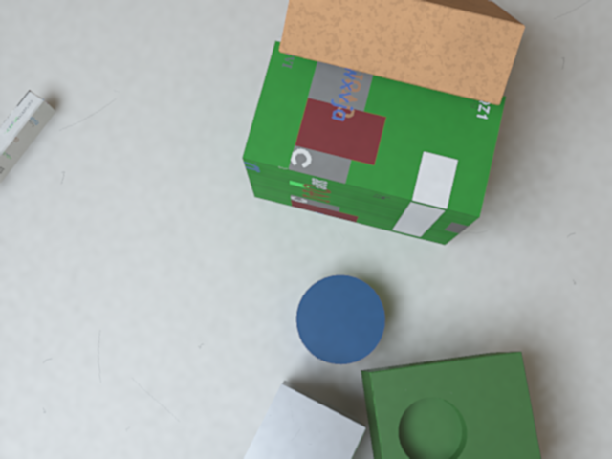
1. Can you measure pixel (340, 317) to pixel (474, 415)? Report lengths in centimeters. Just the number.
7.8
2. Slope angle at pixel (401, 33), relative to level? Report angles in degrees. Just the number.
33
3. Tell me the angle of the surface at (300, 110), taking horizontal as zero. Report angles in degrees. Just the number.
0
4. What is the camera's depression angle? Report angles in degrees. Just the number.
80
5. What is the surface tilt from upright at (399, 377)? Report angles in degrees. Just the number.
90
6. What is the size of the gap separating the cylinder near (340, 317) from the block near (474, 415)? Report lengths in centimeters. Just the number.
0.6
